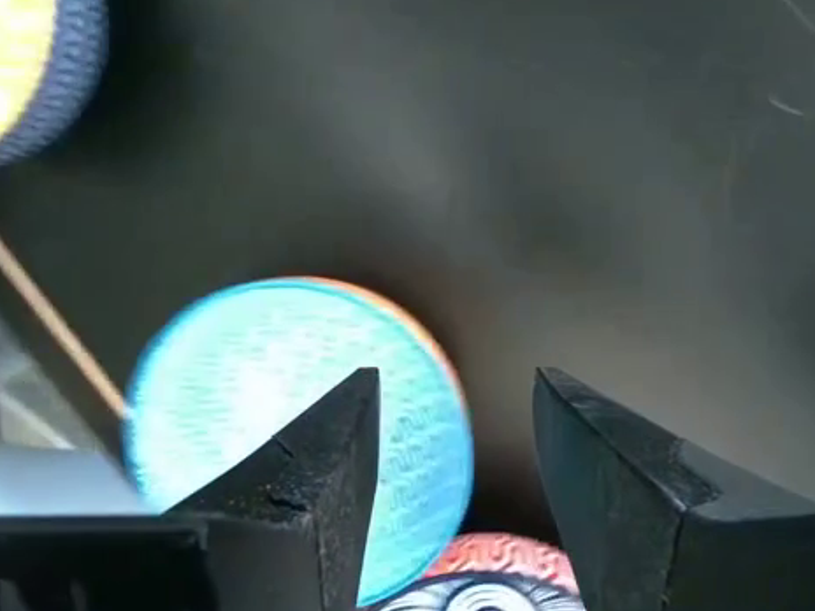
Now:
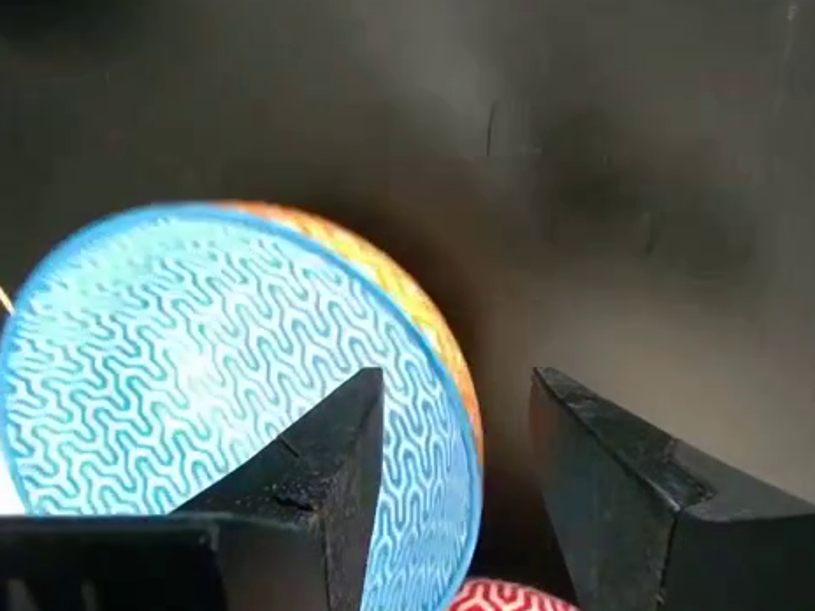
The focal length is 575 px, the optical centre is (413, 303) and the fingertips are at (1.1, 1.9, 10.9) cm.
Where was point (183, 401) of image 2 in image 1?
[243, 428]
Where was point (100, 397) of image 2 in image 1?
[186, 433]
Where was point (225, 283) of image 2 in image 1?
[273, 338]
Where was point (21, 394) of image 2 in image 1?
[137, 435]
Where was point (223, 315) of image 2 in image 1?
[273, 361]
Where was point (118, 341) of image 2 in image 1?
[199, 393]
